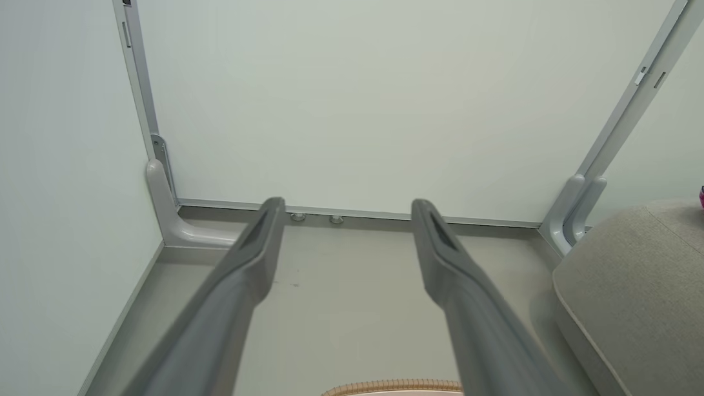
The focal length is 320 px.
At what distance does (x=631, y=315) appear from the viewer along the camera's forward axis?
0.468 m

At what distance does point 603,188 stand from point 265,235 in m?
0.967

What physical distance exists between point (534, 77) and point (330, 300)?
61.0cm

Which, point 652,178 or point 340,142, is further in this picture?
point 652,178

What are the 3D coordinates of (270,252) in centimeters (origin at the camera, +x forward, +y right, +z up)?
(8.9, -2.3, -1.6)

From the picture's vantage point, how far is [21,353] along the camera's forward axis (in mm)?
280

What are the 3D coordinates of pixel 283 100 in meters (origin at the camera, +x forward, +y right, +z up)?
(0.598, -0.132, 0.189)

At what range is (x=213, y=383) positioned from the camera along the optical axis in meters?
0.058

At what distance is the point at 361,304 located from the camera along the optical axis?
0.658 m

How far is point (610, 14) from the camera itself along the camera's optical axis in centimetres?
56.6

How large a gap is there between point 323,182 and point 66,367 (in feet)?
1.712

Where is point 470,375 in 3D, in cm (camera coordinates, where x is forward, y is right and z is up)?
(6.7, 2.5, -3.7)

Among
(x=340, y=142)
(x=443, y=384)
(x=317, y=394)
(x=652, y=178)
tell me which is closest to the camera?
(x=443, y=384)

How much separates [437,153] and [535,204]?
32.8 cm

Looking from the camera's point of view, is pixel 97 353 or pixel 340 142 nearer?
pixel 97 353

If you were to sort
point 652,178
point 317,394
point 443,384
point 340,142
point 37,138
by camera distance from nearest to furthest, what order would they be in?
1. point 37,138
2. point 443,384
3. point 317,394
4. point 340,142
5. point 652,178

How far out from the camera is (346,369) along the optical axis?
0.544 m

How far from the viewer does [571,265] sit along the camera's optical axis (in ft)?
1.939

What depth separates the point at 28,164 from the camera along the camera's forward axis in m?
0.275

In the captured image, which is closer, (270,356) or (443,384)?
(443,384)

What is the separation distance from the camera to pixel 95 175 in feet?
1.242

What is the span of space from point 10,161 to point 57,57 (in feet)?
0.398

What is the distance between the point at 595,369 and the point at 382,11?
706 mm
